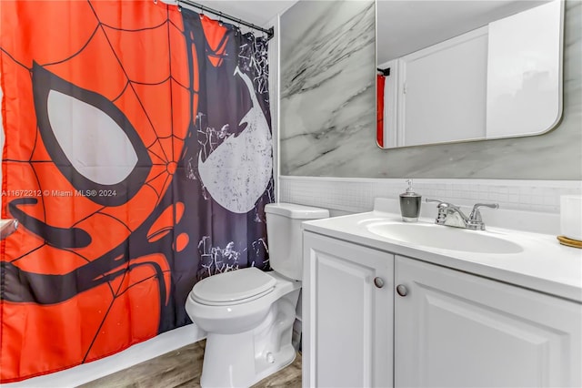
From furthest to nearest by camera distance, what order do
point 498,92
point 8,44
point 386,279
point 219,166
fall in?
point 219,166
point 8,44
point 498,92
point 386,279

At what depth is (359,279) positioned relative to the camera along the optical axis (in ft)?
2.71

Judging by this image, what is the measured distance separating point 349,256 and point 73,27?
1.55 meters

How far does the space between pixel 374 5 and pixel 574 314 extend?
1416 millimetres

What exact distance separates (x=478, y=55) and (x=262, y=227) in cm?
144

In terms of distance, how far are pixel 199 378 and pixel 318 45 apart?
195 cm

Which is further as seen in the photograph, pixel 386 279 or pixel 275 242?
pixel 275 242

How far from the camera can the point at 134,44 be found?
1.40 meters

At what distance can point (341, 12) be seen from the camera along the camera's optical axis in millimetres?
1496

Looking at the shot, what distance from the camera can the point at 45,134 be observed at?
1206 mm

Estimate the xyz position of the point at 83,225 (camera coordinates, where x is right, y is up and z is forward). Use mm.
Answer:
(-977, -148, 1293)

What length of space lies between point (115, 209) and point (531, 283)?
157 centimetres

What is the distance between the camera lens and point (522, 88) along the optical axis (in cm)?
90

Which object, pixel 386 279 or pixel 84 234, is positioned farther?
pixel 84 234

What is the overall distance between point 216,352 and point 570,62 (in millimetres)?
1742

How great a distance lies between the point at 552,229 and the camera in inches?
32.3

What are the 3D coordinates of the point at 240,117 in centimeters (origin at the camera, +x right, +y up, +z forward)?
(-32, 49, 177)

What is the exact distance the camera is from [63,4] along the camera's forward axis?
4.01ft

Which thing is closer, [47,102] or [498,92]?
[498,92]

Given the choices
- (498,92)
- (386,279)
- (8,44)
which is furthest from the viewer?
(8,44)

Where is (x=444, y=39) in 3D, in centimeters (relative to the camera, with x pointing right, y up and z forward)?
(60, 61, 108)

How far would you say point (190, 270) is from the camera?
5.23 feet

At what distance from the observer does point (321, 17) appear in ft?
5.28
